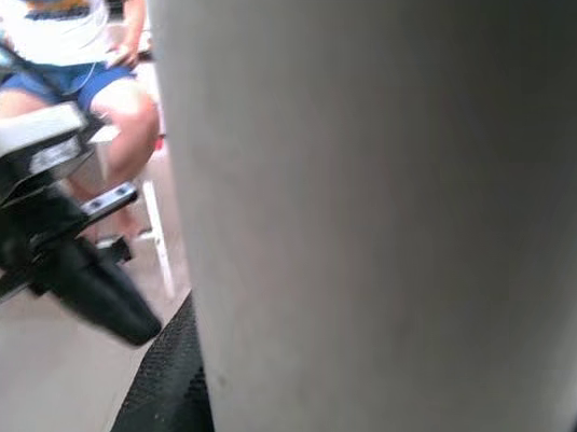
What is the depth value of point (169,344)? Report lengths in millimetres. 72 millimetres.
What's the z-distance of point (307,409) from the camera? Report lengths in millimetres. Approximately 62 millimetres.
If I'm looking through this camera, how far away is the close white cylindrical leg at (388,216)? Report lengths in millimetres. Roughly 49 millimetres from the viewpoint.
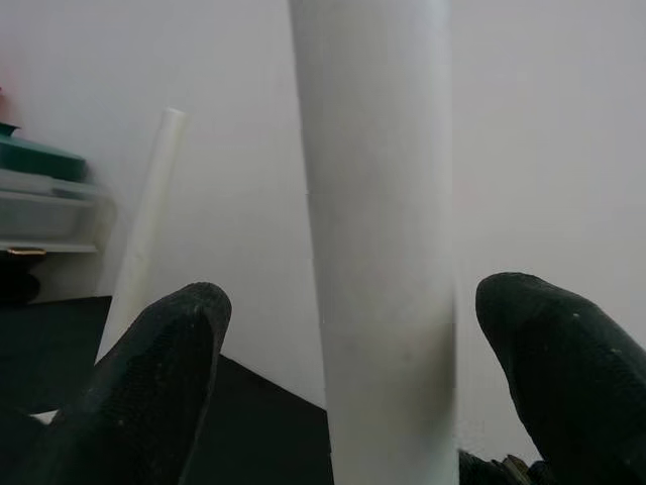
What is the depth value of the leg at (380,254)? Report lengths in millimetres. 88 millimetres.
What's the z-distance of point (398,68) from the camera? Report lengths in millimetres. Approximately 82 millimetres.
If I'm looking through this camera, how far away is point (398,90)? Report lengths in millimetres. Roughly 83 millimetres from the viewpoint.
